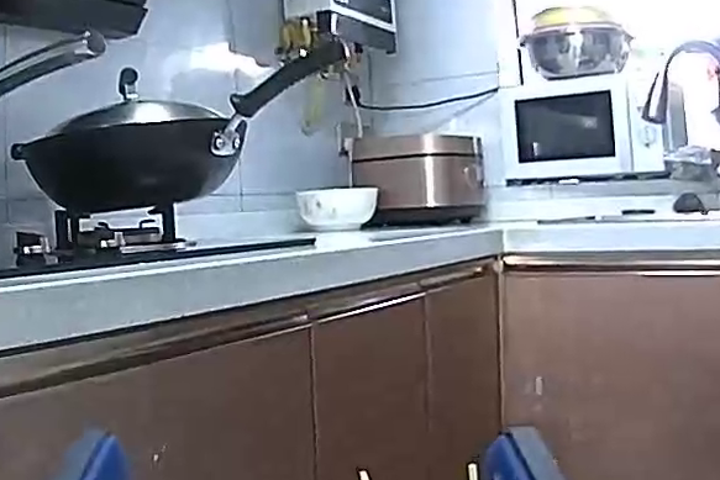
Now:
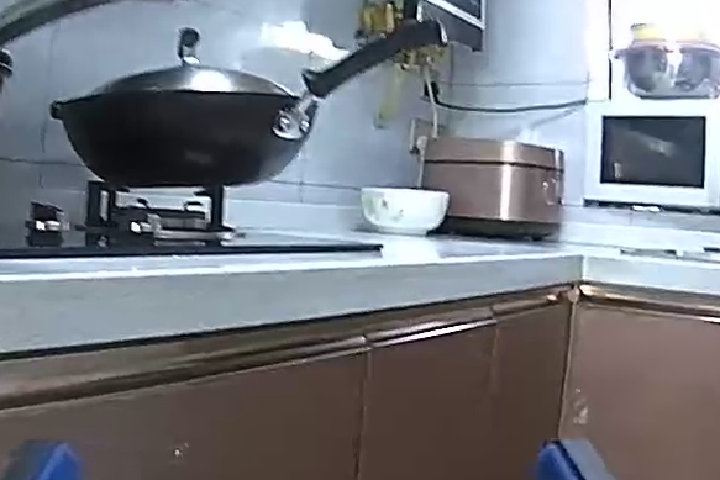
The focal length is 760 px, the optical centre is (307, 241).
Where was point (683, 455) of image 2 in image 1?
[617, 398]
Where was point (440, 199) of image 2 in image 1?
[369, 194]
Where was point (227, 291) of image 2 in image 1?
[188, 286]
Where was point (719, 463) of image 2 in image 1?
[651, 401]
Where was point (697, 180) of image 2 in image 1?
[609, 150]
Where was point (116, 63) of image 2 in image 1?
[67, 105]
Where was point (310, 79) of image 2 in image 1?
[237, 102]
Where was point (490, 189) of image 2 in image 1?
[416, 180]
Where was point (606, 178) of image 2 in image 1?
[525, 157]
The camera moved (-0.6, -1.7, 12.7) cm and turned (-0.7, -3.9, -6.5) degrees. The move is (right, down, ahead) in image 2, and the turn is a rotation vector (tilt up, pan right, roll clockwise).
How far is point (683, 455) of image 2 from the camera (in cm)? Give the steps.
Same point in image 1: (617, 398)
Lens distortion: too large to triangulate
Depth ≈ 104.6 cm
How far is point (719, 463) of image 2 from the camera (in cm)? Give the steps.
Same point in image 1: (651, 401)
Lens distortion: too large to triangulate
Depth ≈ 100.8 cm
